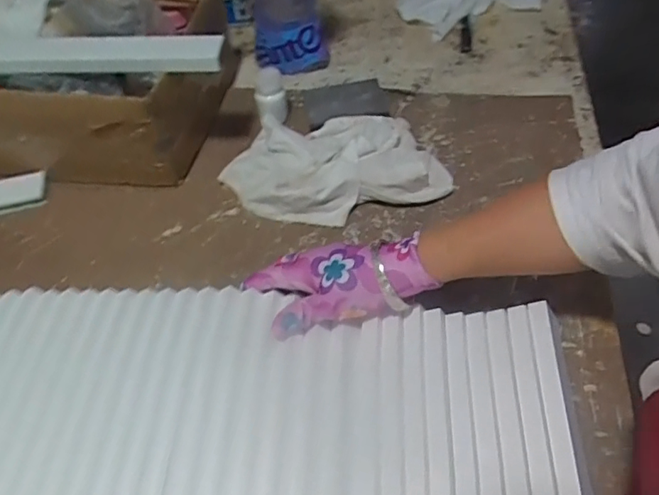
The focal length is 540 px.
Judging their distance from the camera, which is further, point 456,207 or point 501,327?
point 456,207

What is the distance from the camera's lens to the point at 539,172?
0.597 metres

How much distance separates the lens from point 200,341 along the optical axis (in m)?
0.475

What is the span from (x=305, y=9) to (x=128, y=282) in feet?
1.432

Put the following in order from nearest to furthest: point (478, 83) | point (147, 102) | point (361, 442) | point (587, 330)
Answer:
1. point (361, 442)
2. point (587, 330)
3. point (147, 102)
4. point (478, 83)

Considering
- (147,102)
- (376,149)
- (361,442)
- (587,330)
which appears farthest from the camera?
(376,149)

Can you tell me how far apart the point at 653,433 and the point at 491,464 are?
0.501 feet

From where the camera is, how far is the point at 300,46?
75.1cm

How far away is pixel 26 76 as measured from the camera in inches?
22.99

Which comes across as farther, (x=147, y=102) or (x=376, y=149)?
(x=376, y=149)

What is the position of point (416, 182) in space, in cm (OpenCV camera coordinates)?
(9.3, -6.9, 57.3)

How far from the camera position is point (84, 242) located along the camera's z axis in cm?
58.6

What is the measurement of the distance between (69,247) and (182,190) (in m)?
0.137

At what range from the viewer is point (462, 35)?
73.9cm

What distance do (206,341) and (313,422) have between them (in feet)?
0.388

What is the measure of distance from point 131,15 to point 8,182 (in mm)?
247

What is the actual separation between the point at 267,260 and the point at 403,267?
19.4cm

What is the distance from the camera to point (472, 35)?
736mm

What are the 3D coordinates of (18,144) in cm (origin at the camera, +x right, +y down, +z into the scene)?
(-35.6, -11.8, 61.6)

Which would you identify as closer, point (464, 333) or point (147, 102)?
point (464, 333)

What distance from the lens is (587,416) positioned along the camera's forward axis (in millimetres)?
440

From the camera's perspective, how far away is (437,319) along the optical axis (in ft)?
1.521

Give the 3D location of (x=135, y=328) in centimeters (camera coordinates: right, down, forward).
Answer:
(-17.2, 7.2, 47.5)
